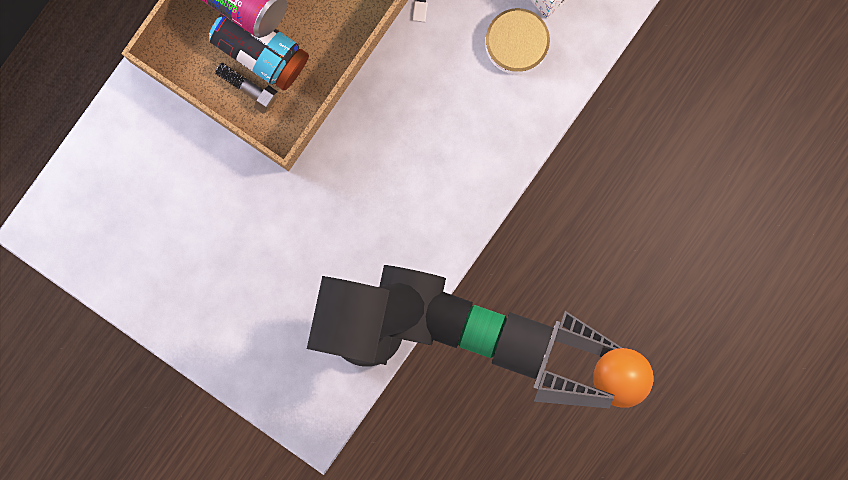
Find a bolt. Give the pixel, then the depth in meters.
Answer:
[248,88], 2.761 meters

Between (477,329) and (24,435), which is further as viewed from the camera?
(24,435)

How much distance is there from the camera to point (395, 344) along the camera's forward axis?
2733mm

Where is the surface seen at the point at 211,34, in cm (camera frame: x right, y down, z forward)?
(-27.9, -27.0, 273.8)

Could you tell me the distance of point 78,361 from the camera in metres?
3.581

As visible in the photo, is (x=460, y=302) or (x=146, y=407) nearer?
(x=460, y=302)

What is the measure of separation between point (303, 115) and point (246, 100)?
0.079 meters

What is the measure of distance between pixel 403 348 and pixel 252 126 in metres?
0.358

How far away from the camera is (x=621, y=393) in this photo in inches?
93.28

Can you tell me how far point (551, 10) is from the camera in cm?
274.8

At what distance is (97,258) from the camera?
277.5 cm

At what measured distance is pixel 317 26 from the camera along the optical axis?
9.159 feet

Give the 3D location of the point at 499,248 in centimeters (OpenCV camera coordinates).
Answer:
(13.0, 1.5, 359.4)

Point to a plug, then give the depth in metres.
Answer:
(420, 11), 2.789 metres

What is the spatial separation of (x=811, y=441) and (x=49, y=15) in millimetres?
1507

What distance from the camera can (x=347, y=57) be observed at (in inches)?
109.80

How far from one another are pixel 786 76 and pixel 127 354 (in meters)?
1.236

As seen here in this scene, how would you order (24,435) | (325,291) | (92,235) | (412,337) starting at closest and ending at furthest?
(325,291) → (412,337) → (92,235) → (24,435)

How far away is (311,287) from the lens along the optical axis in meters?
2.773
